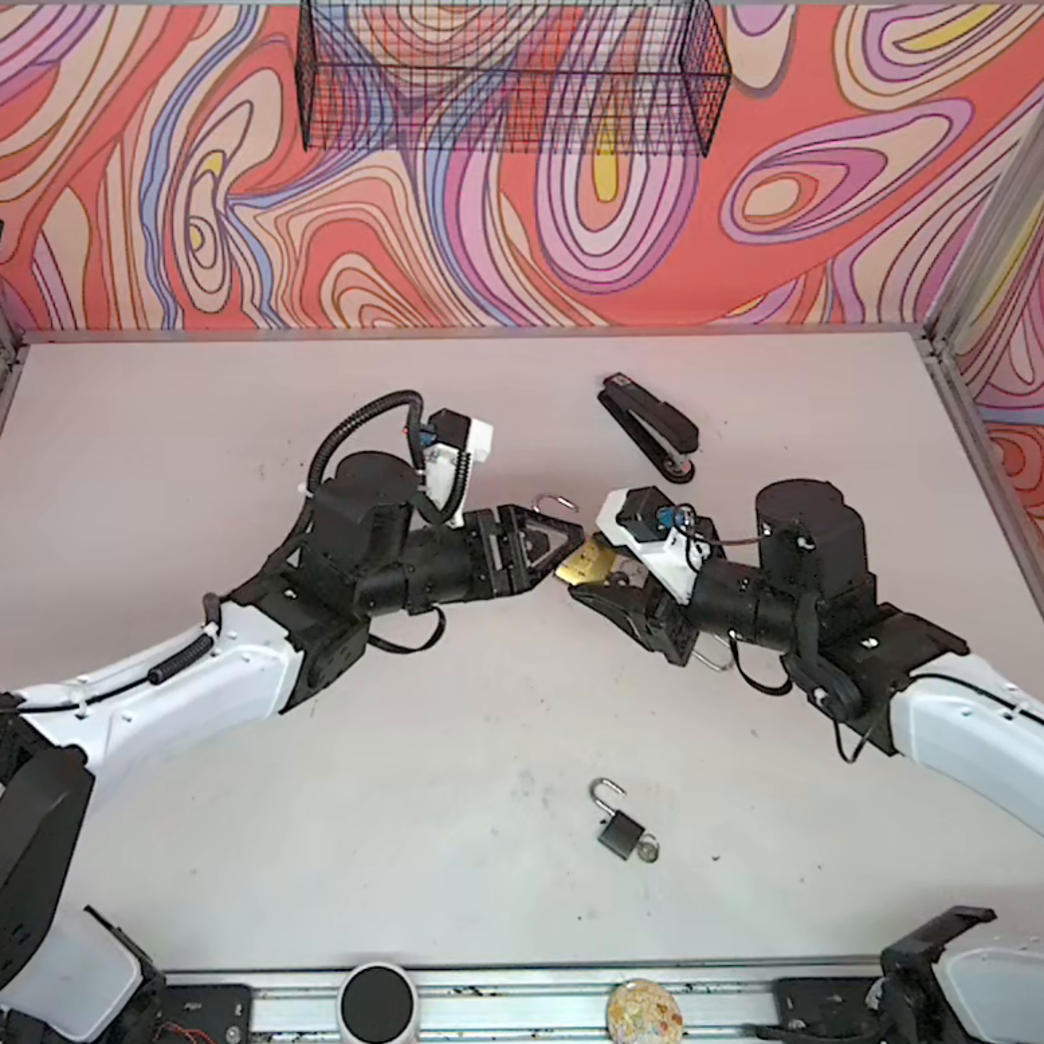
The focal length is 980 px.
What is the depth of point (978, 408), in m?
1.23
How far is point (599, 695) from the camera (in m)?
0.93
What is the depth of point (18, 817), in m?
0.43
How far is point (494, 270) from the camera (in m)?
1.21
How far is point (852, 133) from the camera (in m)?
1.09
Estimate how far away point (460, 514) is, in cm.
72.9
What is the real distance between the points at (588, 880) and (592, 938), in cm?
4.3
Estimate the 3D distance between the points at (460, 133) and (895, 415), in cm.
60.6
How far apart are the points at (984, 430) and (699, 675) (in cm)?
55.1
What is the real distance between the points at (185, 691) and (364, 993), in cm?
33.8
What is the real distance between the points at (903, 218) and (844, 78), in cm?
22.3
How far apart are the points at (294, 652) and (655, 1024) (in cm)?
43.2
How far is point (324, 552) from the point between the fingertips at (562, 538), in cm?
22.5
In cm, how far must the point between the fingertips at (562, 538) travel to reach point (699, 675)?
26.3
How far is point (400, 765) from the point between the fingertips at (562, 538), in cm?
27.1
